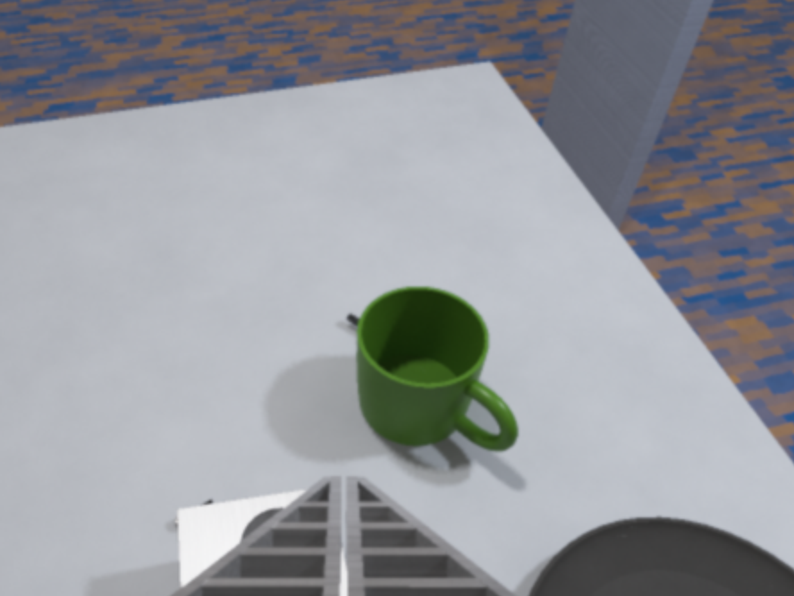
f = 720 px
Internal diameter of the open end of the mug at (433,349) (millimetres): 68
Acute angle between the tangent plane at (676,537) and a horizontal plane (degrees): 31
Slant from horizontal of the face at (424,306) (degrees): 89
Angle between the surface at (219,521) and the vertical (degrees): 90
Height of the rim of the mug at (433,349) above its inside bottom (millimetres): 59
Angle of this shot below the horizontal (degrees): 47
